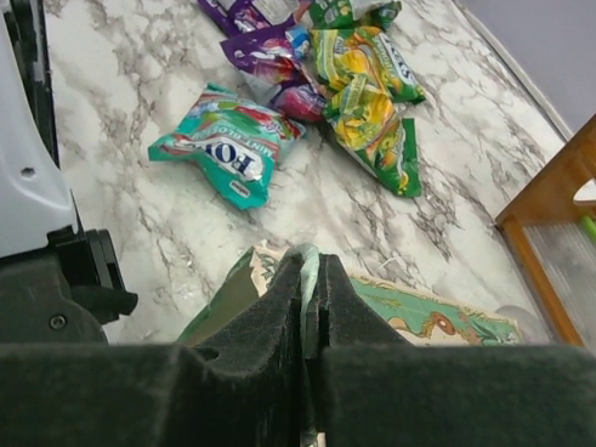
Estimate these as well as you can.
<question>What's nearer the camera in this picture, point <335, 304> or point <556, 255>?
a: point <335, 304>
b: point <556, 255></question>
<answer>a</answer>
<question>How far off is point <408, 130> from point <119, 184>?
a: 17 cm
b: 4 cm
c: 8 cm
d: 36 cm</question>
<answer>d</answer>
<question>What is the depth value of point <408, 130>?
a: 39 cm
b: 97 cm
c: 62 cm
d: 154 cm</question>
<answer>c</answer>
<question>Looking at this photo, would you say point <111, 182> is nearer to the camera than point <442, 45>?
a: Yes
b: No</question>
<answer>a</answer>
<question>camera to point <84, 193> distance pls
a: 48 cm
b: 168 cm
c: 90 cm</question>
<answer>a</answer>
